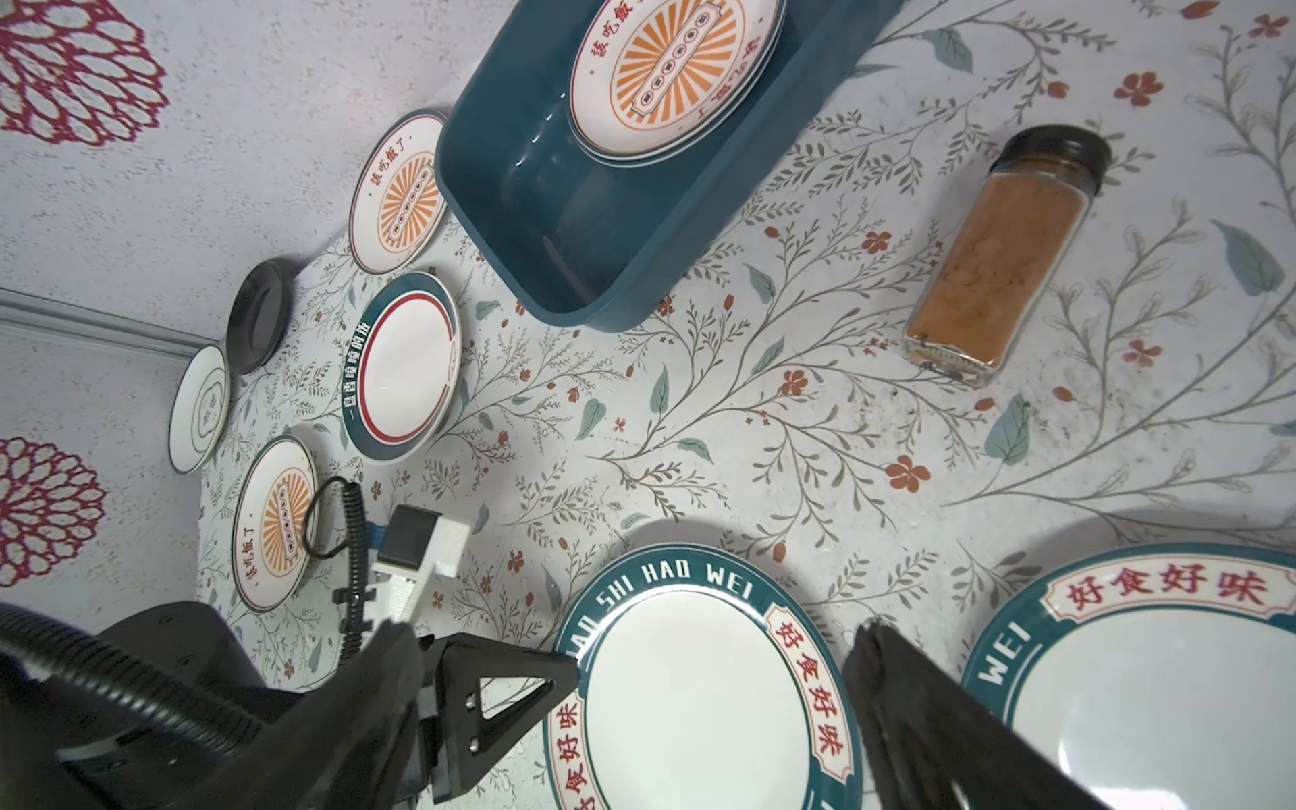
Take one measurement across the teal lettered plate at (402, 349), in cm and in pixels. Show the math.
True size: about 17.9 cm
Edges: (396, 460), (407, 273)
Size in pixels = sqrt((407 - 396)^2 + (460 - 273)^2) = 187 px
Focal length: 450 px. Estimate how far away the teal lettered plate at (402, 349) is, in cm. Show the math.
Distance from the camera = focal length * true size / size in pixels = 450 * 17.9 / 187 = 43.1 cm
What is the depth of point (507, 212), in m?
0.404
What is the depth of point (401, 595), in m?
0.262
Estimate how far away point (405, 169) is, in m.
0.521
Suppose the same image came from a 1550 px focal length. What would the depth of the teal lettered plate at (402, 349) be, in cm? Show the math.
Distance from the camera = focal length * true size / size in pixels = 1550 * 17.9 / 187 = 148.4 cm
